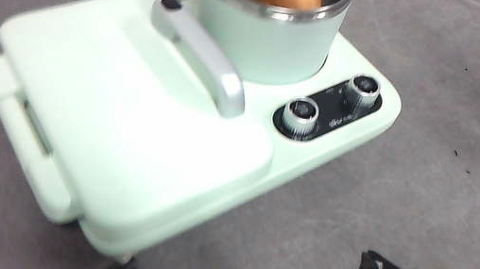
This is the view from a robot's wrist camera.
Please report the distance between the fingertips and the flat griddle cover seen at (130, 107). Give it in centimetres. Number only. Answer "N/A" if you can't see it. 27.4
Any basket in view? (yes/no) no
